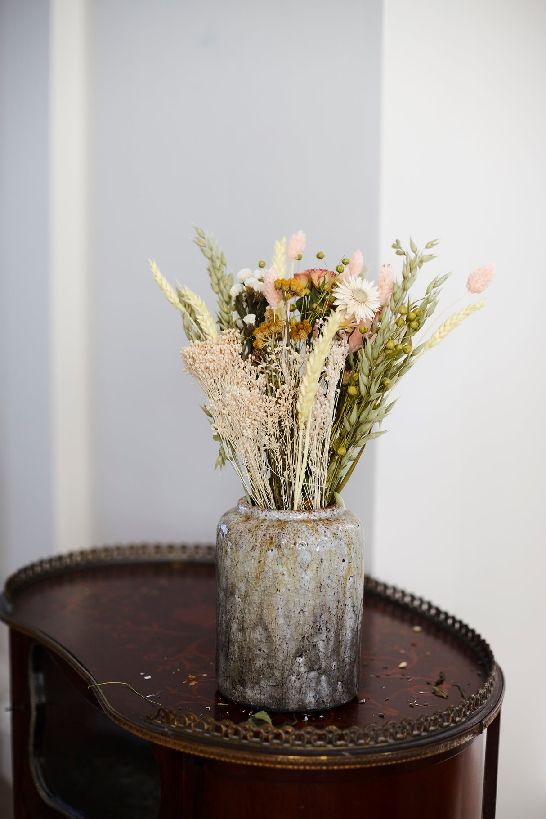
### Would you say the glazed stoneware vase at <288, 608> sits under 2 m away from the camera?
Yep

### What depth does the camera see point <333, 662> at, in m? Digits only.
1.017

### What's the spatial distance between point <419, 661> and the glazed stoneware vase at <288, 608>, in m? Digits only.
0.202

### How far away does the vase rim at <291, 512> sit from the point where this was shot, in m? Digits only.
1.020

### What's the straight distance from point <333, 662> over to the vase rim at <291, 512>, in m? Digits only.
0.143

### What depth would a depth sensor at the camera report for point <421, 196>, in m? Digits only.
1.285

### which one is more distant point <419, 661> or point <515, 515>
point <515, 515>

